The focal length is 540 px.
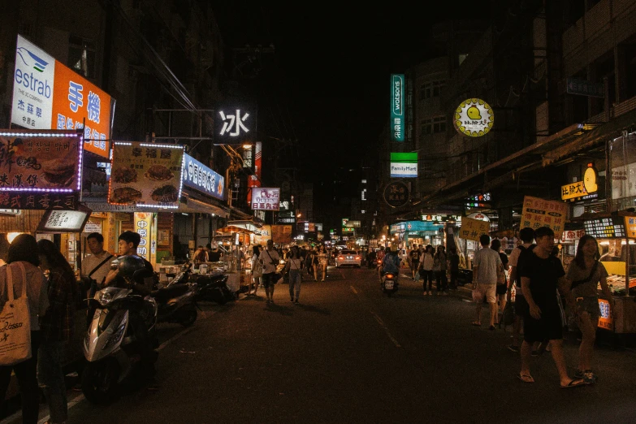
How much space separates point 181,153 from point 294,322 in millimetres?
5127

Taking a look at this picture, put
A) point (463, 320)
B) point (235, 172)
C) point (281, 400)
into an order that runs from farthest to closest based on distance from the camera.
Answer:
point (235, 172)
point (463, 320)
point (281, 400)

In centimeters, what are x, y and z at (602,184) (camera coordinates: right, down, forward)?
(852, -82, 1608)

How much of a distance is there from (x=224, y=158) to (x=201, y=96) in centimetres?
771

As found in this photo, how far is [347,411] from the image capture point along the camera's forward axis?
5785mm

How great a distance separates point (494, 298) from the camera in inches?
462

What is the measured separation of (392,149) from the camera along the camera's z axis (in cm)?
5722

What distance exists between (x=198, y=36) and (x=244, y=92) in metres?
12.8

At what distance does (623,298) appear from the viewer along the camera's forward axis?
9.55m

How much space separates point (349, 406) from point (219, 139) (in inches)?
557

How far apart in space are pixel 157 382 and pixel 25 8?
10074mm

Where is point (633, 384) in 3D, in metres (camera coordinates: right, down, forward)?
(4.09, 2.23, 6.94)

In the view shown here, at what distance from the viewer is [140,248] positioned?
57.8 feet

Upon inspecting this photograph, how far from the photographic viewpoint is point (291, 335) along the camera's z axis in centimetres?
1067

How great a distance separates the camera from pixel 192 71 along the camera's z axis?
27141 millimetres

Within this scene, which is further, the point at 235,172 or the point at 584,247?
the point at 235,172

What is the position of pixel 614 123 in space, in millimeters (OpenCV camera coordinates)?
(6493, -1948, 11750)

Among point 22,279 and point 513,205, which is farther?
point 513,205

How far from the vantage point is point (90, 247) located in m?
7.77

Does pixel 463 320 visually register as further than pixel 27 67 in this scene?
Yes

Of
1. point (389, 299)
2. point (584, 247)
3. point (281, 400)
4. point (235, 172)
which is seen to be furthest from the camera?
point (235, 172)

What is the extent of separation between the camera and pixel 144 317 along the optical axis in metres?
7.46

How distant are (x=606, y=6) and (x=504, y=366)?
13.7 meters
